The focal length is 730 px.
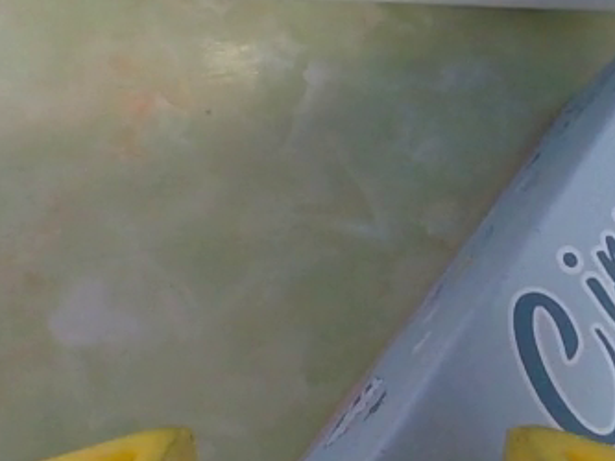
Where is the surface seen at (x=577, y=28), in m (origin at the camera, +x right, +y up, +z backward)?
(0.085, 0.063, -0.221)

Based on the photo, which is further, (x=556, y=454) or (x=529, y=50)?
(x=529, y=50)

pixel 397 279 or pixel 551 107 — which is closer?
pixel 397 279

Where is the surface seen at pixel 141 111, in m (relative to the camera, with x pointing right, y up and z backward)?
(-0.041, 0.030, -0.182)

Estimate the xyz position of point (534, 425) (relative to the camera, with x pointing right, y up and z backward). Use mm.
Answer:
(28, -24, -90)

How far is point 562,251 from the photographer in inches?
4.23

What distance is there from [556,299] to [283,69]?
0.113 m

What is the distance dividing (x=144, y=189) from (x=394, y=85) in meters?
0.074

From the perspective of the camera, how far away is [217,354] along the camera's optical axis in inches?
6.57

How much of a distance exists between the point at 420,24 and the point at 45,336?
0.132m

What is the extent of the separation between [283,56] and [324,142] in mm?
27

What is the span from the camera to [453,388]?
3.83 inches

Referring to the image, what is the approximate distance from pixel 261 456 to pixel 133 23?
11.4cm

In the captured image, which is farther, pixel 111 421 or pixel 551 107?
pixel 551 107

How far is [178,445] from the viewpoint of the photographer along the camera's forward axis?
0.089m

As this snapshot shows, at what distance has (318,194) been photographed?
185 millimetres

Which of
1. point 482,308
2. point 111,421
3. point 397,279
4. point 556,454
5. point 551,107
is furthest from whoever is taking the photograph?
point 551,107

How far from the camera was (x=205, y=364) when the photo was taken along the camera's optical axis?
166mm

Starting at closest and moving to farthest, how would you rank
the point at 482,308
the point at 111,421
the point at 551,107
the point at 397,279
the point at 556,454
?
the point at 556,454
the point at 482,308
the point at 111,421
the point at 397,279
the point at 551,107

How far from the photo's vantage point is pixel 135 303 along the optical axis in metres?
0.167

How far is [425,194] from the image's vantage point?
19.1 centimetres

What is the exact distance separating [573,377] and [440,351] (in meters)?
0.019

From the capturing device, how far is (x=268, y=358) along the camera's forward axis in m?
0.169
